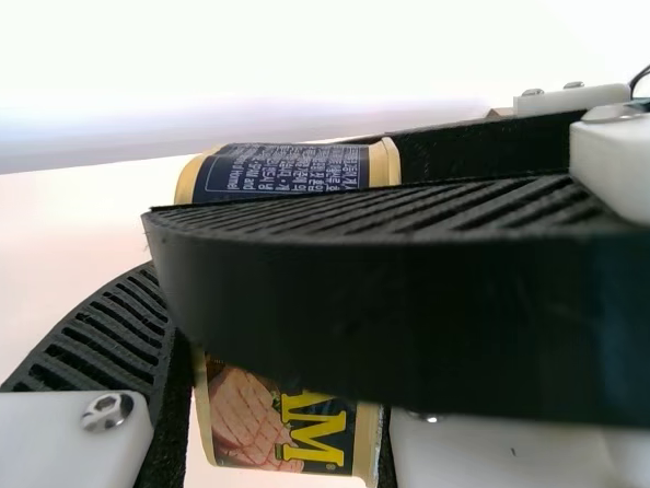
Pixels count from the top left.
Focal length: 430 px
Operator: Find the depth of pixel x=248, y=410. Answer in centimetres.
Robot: 10.7
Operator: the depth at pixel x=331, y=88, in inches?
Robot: 20.7
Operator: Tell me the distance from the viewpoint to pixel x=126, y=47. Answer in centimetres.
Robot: 36.7
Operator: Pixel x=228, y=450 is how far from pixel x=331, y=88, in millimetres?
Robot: 482
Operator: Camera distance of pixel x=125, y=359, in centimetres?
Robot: 8.3
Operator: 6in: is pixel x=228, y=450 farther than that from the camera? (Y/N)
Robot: N
